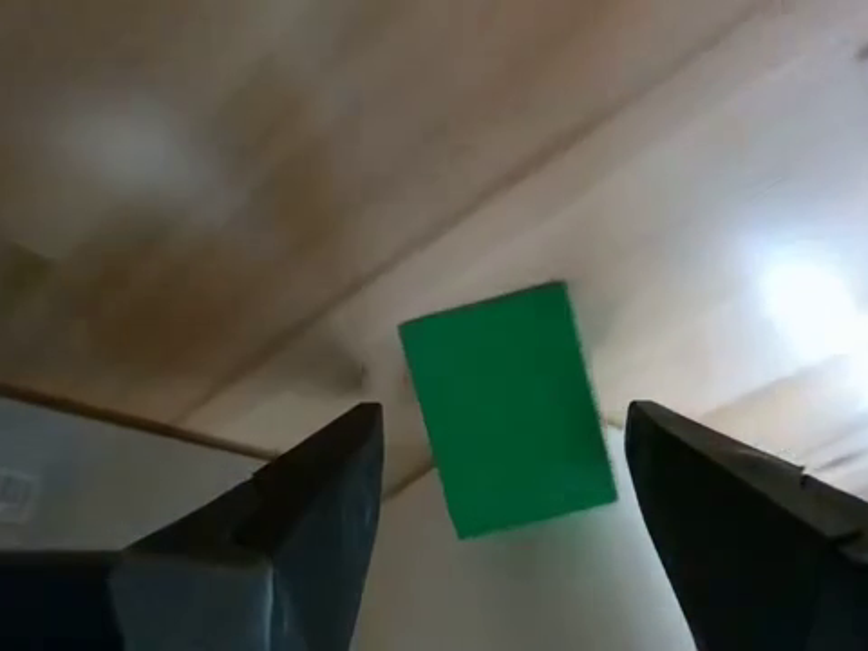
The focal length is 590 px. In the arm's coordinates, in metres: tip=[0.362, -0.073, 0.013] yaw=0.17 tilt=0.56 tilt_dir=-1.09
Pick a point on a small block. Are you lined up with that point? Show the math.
Small block: pixel (507, 407)
Going straight down, the gripper lands at: (512, 427)
Gap right in the picture ~ -0.003 m
Gap up in the picture ~ 0.009 m
Picture right, in the arm's axes = (cos(yaw), sin(yaw)) = (cos(0.17), sin(0.17)) = (0.986, 0.169)
Picture up, in the arm's axes = (-sin(yaw), cos(yaw)) = (-0.169, 0.986)
Move = gap right * picture right + gap up * picture up = -0.003 * (0.986, 0.169) + 0.009 * (-0.169, 0.986) = (-0.004, 0.008) m
Target = tip + move = (0.362, -0.073) + (-0.004, 0.008) = (0.358, -0.065) m
Length of the move = sqrt((-0.004)**2 + 0.008**2) = 0.009 m
Lined up (within 0.02 m)? 0.009 < 0.02, so yes
